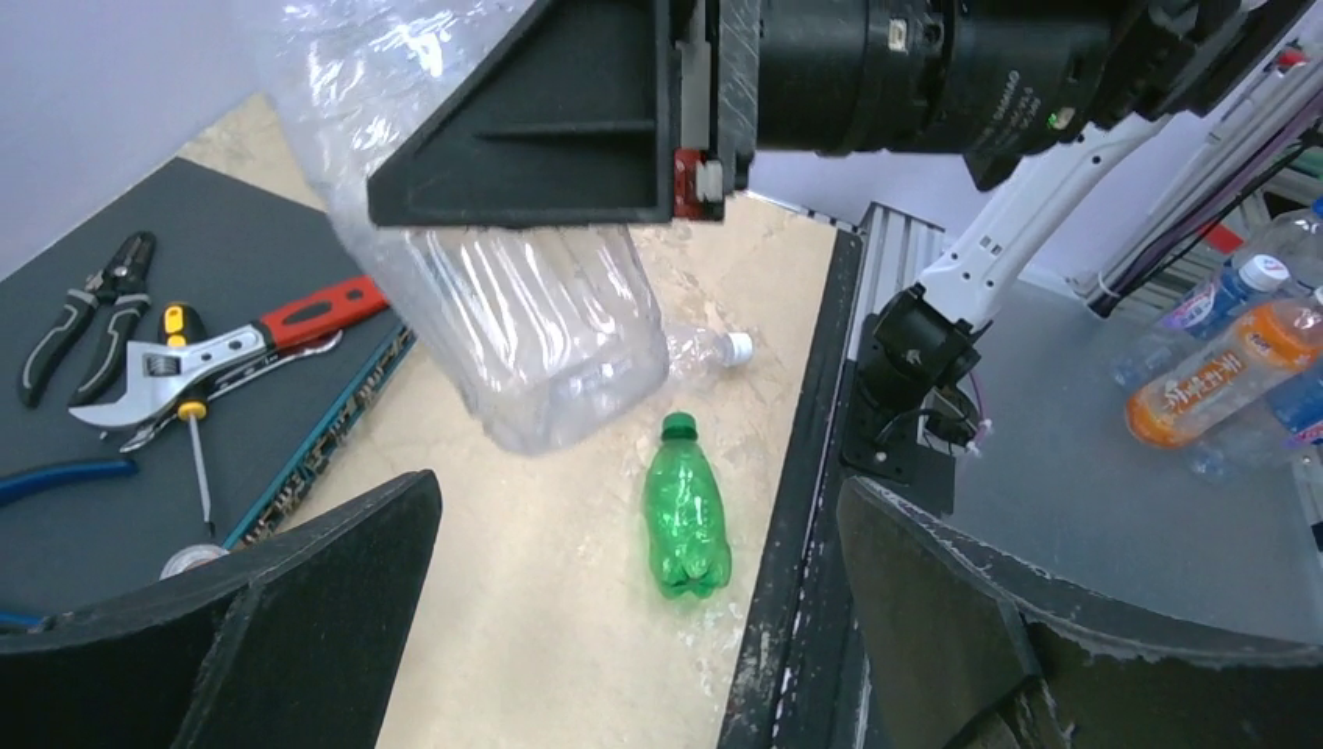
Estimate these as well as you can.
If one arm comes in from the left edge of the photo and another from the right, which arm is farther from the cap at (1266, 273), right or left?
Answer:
left
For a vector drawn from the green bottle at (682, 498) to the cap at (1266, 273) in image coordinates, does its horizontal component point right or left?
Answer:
right
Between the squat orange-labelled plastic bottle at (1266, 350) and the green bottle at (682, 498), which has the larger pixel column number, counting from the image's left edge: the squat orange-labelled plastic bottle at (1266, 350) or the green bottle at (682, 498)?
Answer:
the squat orange-labelled plastic bottle
